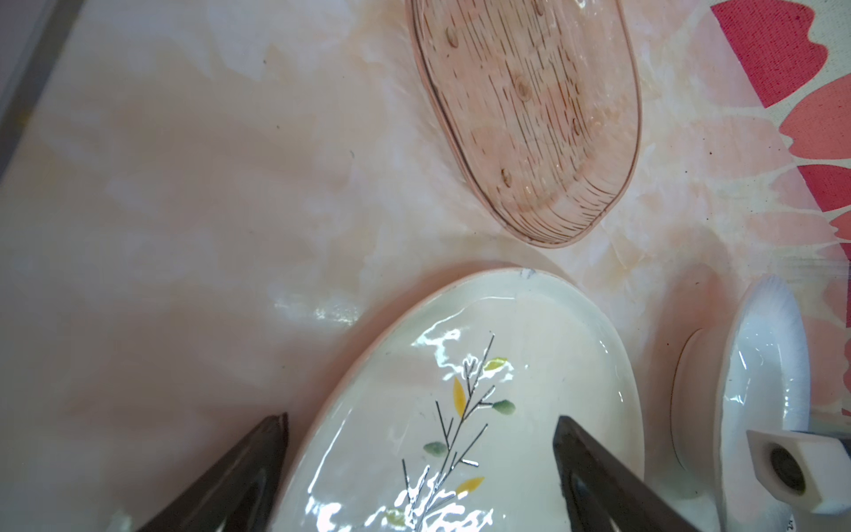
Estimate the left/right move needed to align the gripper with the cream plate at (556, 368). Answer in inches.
2.9 in to the right or so.
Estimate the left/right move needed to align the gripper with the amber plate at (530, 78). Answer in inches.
2.3 in to the right or so.
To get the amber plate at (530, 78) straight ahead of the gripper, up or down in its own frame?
Move up.
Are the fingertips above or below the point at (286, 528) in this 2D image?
In the 2D image, the fingertips are above the point at (286, 528).
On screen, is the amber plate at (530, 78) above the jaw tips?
Yes.
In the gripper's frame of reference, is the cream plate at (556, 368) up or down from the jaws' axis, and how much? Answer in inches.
Move 1.3 in down.
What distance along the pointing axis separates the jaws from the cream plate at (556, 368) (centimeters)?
That'd be 5.5 cm.
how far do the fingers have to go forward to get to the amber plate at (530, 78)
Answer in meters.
0.120 m in the pointing direction.
